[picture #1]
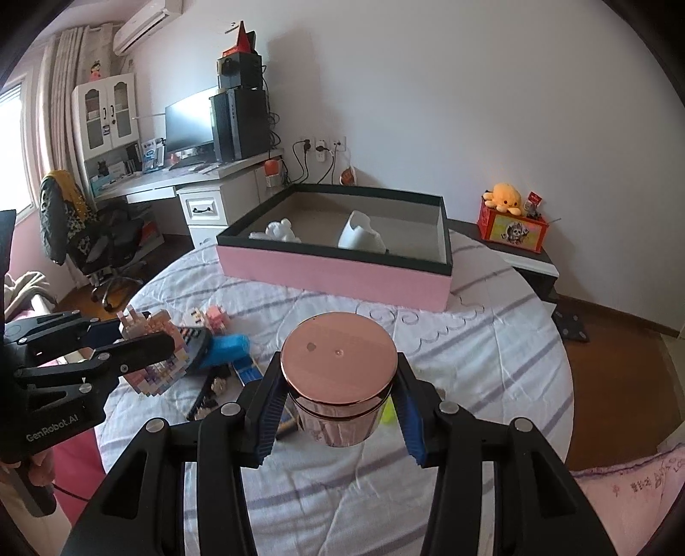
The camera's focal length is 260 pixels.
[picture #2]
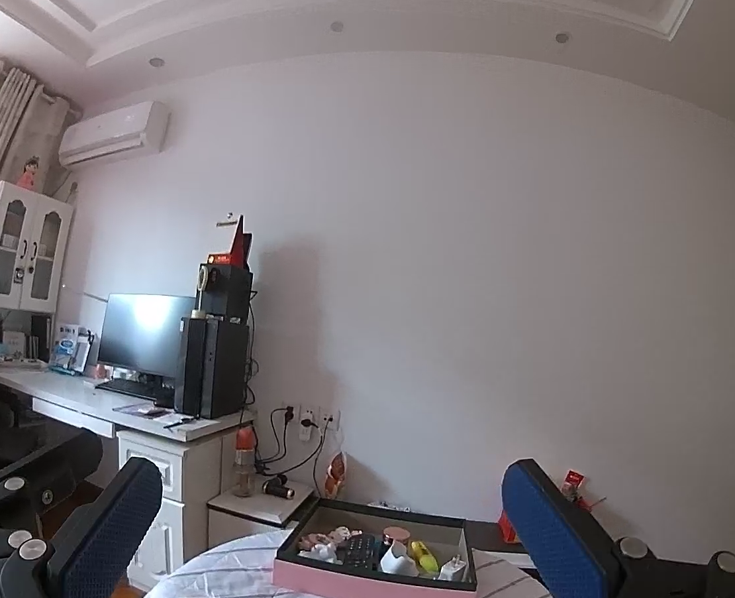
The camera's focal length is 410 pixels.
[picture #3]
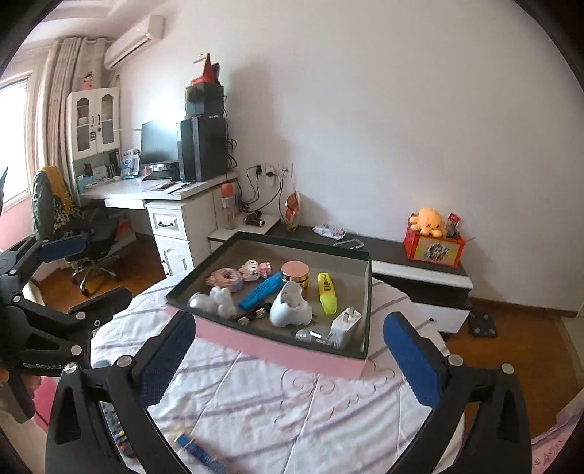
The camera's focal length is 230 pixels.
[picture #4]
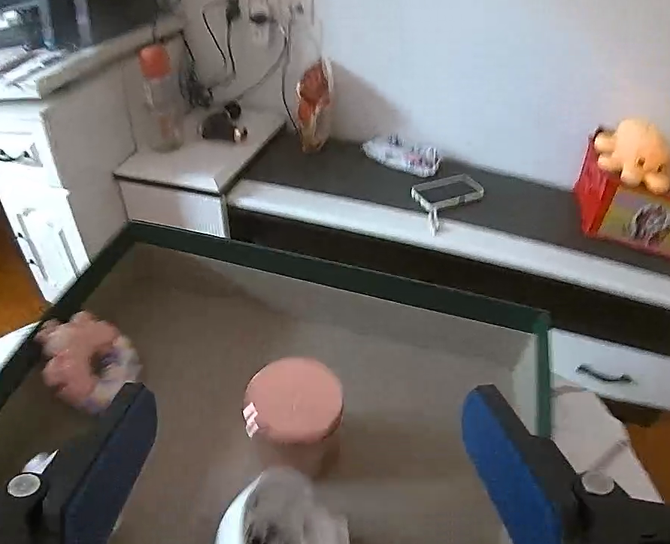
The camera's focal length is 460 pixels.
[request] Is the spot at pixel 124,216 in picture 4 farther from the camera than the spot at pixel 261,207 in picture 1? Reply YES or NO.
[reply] YES
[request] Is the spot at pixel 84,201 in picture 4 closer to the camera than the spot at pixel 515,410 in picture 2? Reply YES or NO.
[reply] YES
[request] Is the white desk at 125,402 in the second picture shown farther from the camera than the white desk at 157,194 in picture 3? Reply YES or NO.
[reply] YES
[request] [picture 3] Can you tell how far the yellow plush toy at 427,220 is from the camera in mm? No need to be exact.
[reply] 971
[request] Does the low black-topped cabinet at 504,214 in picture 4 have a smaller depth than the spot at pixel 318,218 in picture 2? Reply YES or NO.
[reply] YES
